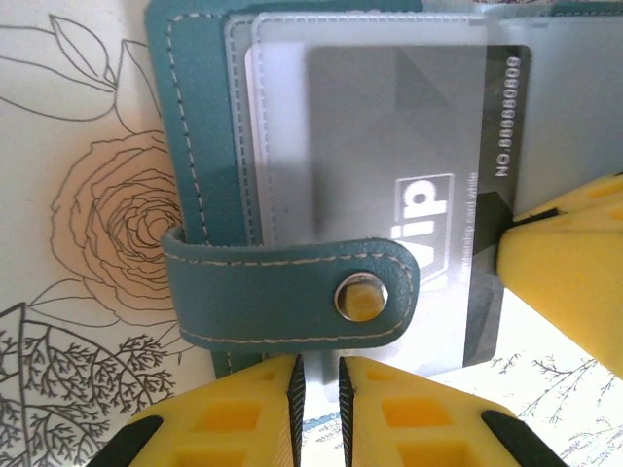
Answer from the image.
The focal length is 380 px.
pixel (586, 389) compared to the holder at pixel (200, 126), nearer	The holder at pixel (200, 126).
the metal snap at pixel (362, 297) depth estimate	2.7 inches.
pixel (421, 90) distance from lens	3.2 inches.
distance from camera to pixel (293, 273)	2.6 inches.
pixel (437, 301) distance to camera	3.9 inches.
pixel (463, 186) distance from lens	3.6 inches.
